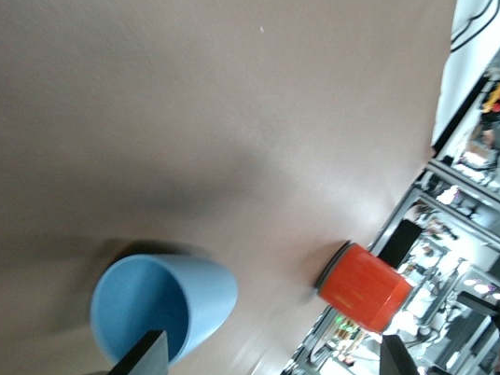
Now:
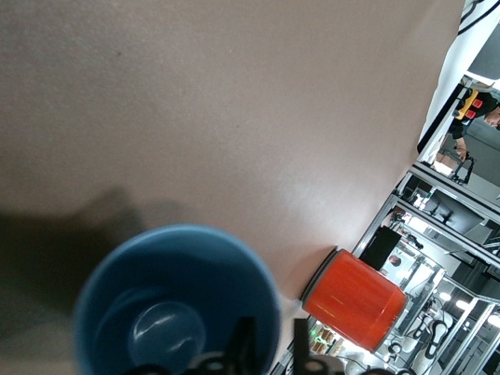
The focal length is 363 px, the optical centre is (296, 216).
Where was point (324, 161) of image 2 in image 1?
[315, 179]
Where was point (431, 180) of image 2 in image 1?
[450, 179]
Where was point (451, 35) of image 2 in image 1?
[445, 54]
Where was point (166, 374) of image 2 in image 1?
on the gripper
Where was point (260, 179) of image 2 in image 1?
[255, 201]
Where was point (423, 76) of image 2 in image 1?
[418, 93]
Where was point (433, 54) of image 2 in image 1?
[424, 74]
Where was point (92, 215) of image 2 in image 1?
[144, 236]
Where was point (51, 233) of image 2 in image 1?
[124, 247]
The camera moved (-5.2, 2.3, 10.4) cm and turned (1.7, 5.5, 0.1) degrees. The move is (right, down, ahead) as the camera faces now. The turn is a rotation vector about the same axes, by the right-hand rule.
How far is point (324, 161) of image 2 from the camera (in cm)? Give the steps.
Same point in image 1: (315, 179)
Lens distortion: small
Without the rotation = (315, 179) rotated by (-1.7, -5.5, -0.1) degrees = (280, 190)
Shift in x = 280 − 324 = -44 px
Pixels from centre = 280 − 296 = -16 px
Depth = (focal length × move right − pixels from centre × move ahead) ÷ shift = (363 × (-5.2) − (-16) × 10.4) ÷ (-44) = (-1887.6 − (-166.4)) ÷ (-44) = -1721.2 ÷ (-44) = 39.1 cm
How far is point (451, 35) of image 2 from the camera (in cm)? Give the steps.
Same point in image 1: (445, 54)
Lens distortion: small
Without the rotation = (445, 54) rotated by (-1.7, -5.5, -0.1) degrees = (404, 72)
Shift in x = 404 − 451 = -47 px
Pixels from centre = 404 − 296 = 108 px
Depth = (focal length × move right − pixels from centre × move ahead) ÷ shift = (363 × (-5.2) − 108 × 10.4) ÷ (-47) = (-1887.6 − 1123.2) ÷ (-47) = -3010.8 ÷ (-47) = 64.1 cm
